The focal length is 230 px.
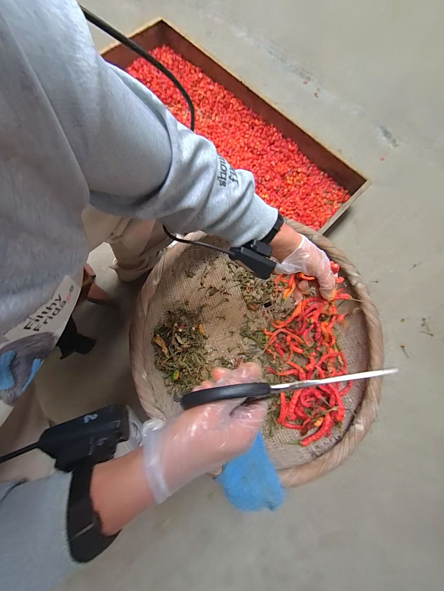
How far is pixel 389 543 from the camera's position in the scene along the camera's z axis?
54.4 centimetres

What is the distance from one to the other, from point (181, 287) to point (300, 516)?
0.655 m

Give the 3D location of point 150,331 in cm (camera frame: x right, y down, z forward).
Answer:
(-15.9, 8.0, 50.7)

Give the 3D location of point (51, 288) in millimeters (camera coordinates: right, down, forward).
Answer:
(-140, -6, 188)

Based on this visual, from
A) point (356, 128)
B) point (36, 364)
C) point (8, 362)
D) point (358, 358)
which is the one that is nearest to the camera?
point (8, 362)

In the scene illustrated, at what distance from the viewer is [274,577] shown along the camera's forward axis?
0.541 metres

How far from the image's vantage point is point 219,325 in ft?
1.829

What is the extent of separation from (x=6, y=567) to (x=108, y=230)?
14.74 inches

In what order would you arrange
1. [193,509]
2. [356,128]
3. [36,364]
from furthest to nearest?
[356,128], [193,509], [36,364]

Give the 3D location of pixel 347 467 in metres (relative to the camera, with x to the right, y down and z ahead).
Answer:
(0.331, 0.452, 0.600)

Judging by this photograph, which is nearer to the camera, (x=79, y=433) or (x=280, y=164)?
(x=79, y=433)

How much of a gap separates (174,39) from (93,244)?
3.003 ft

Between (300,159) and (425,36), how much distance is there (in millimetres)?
887

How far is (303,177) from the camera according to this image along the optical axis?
29.71 inches

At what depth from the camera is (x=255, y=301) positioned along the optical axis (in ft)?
1.859

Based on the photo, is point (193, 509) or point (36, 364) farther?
point (193, 509)

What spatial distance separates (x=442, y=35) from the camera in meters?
0.935

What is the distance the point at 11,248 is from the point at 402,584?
3.214ft

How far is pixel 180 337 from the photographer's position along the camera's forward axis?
507mm

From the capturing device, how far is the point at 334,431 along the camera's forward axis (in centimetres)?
47.2

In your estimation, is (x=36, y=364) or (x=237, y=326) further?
(x=237, y=326)

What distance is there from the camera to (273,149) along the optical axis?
783mm

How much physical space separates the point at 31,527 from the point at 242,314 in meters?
0.460
